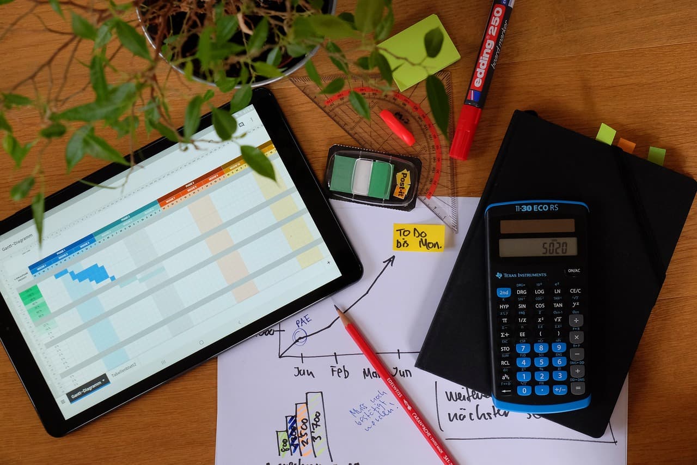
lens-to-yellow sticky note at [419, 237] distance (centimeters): 53.0
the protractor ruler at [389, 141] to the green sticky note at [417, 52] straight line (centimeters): 7.0
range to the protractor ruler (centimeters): 53.2
